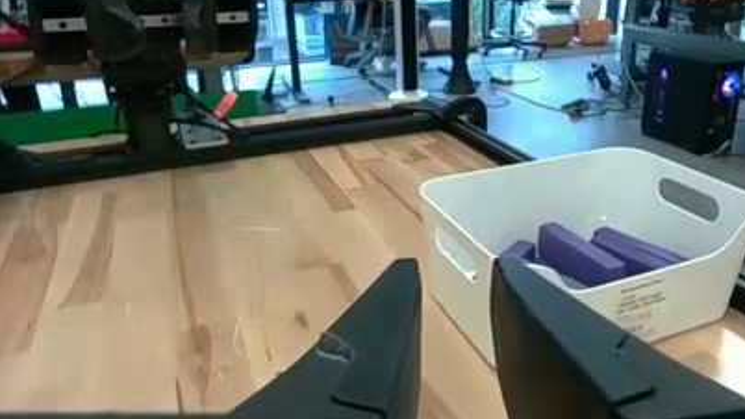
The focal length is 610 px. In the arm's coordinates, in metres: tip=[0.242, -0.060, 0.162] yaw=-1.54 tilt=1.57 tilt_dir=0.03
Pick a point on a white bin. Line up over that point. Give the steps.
White bin: at (605, 188)
Where the gripper would land: below the image
Gap right in the image: about 0.143 m
Gap up in the image: about 0.356 m
Image right, in the arm's axes = (cos(yaw), sin(yaw)) = (cos(-1.54), sin(-1.54)) = (0.031, -1.000)
Image up, in the arm's axes = (-sin(yaw), cos(yaw)) = (1.000, 0.031)
Move = gap right * image right + gap up * image up = 0.143 * (0.031, -1.000) + 0.356 * (1.000, 0.031) = (0.360, -0.132) m
Goal = tip + move = (0.242, -0.060) + (0.360, -0.132) = (0.602, -0.192) m
Distance to move = sqrt(0.360^2 + (-0.132)^2) = 0.383 m
Lined up to begin with (within 0.02 m)? 0.383 >= 0.02, so no
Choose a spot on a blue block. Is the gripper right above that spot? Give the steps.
Blue block: at (580, 262)
Where the gripper would land: below the image
Gap right in the image: about 0.100 m
Gap up in the image: about 0.262 m
Image right, in the arm's axes = (cos(yaw), sin(yaw)) = (cos(-1.54), sin(-1.54)) = (0.031, -1.000)
Image up, in the arm's axes = (-sin(yaw), cos(yaw)) = (1.000, 0.031)
Move = gap right * image right + gap up * image up = 0.100 * (0.031, -1.000) + 0.262 * (1.000, 0.031) = (0.265, -0.092) m
Goal = tip + move = (0.242, -0.060) + (0.265, -0.092) = (0.507, -0.152) m
Distance to move = sqrt(0.265^2 + (-0.092)^2) = 0.281 m
Lined up (within 0.02 m)? 0.281 >= 0.02, so no
